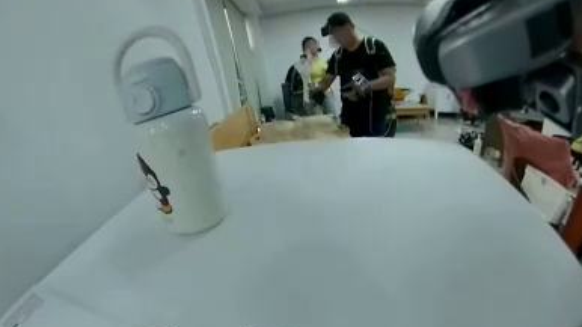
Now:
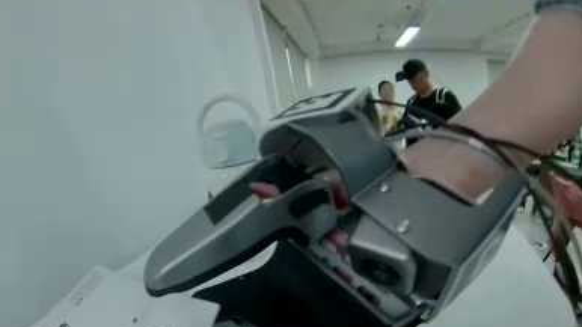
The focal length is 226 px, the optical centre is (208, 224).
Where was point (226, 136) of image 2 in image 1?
[148, 77]
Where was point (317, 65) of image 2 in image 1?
[257, 25]
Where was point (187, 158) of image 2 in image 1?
[125, 129]
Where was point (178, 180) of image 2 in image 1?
[118, 154]
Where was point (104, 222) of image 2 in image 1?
[37, 215]
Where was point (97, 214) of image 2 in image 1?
[27, 208]
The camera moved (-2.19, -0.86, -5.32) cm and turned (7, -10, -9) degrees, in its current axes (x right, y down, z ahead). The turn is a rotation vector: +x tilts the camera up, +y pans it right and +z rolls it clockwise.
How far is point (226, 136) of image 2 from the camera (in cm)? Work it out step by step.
Match in image 1: (148, 77)
Lens distortion: too large to triangulate
Depth by eye ≈ 24.6 cm
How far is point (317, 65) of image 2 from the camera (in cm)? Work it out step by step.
Match in image 1: (257, 25)
Lens distortion: too large to triangulate
Depth by eye ≈ 410.1 cm
